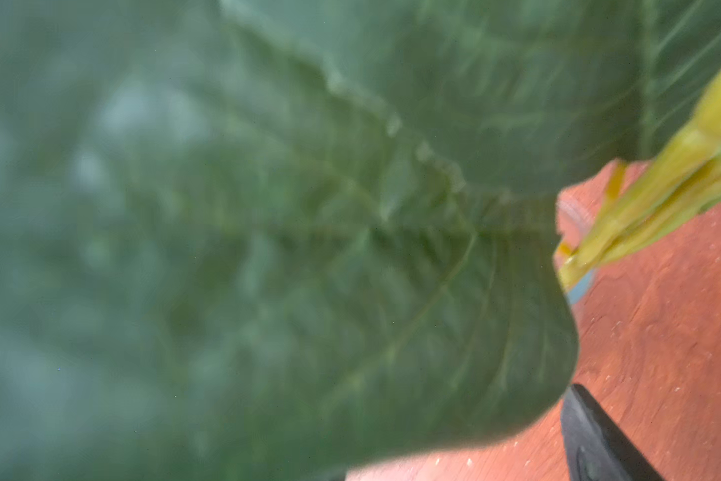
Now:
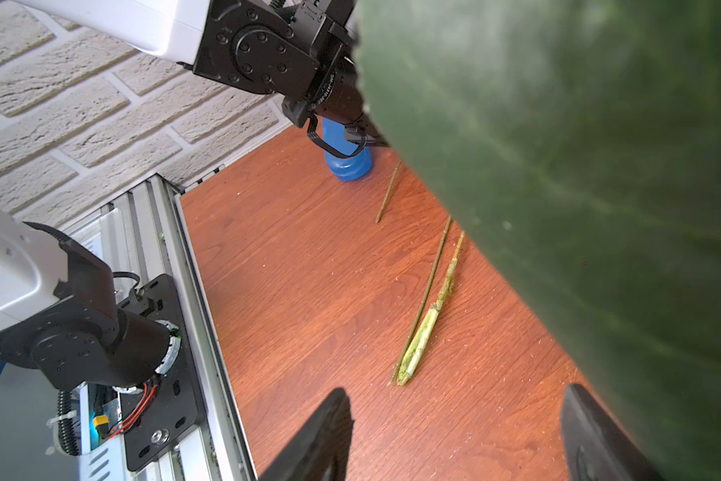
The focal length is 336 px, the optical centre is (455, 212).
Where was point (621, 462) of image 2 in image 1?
on the gripper
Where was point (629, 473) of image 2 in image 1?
on the gripper
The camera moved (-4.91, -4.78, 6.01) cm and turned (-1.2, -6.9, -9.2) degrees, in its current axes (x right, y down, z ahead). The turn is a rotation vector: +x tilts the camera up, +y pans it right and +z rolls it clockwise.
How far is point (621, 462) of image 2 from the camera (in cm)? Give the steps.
Same point in image 1: it moves with the camera, so can't triangulate
Estimated depth ≈ 6.6 cm
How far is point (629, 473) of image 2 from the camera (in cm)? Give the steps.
Same point in image 1: it moves with the camera, so can't triangulate
Estimated depth ≈ 6.4 cm
